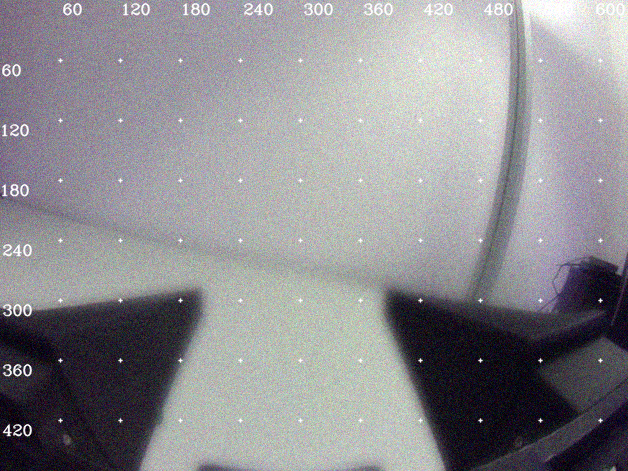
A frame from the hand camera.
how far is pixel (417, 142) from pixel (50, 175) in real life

I get 1.129 m.

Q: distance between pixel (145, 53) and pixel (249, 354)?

Somewhere around 0.802 m.

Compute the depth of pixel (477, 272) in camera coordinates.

Maybe 0.673 m.

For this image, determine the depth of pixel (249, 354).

About 0.388 m.

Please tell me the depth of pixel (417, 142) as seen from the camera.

I'd estimate 0.791 m.

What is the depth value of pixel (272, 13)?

I'd say 0.645 m.

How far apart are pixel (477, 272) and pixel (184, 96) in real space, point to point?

That's roughly 0.882 m.

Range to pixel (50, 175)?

I'd estimate 0.643 m.

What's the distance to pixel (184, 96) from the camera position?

0.670 m from the camera.

